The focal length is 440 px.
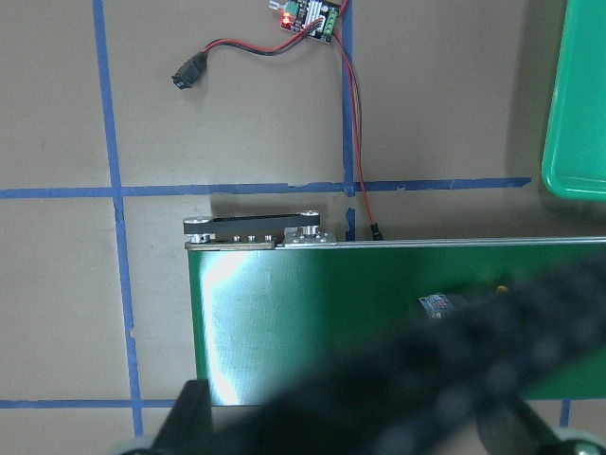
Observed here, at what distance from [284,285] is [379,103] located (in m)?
0.202

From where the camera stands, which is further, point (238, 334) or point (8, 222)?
point (8, 222)

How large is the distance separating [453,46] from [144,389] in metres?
0.484

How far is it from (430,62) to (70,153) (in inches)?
14.60

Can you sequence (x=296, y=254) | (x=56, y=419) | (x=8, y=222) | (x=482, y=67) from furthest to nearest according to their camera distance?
(x=56, y=419), (x=8, y=222), (x=482, y=67), (x=296, y=254)

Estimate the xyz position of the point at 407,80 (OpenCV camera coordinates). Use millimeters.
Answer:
(100, -146, 431)

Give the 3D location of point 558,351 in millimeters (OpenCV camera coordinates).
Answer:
(121, 58, 210)

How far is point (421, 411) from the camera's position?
0.149 meters

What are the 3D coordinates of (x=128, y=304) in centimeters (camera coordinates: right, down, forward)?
(-19.1, 8.1, 47.3)

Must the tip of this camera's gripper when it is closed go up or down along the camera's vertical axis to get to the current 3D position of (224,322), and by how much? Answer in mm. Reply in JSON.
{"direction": "down", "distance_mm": 27}

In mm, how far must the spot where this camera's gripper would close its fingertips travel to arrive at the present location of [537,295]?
109

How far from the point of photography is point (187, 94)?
43.5 centimetres

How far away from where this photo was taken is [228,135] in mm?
441

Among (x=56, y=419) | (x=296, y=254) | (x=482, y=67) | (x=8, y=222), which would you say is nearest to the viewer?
(x=296, y=254)

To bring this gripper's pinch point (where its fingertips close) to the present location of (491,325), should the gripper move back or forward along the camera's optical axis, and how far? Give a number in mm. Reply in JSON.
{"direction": "forward", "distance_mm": 20}

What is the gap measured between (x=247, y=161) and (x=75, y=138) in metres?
0.175

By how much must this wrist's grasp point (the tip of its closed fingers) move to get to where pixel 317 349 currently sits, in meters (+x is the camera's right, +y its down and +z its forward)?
(-0.001, 0.052, 0.241)

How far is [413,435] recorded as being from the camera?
0.143 metres

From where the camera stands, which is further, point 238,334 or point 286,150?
point 286,150

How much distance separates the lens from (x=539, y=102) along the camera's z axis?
1.422ft

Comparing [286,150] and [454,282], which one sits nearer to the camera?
[454,282]

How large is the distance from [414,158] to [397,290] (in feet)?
0.456

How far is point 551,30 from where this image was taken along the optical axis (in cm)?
42.2

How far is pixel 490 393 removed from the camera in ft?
0.442

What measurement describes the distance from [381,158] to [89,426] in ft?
1.446

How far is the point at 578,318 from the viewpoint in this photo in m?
0.212

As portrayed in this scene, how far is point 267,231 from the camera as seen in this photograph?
413 mm
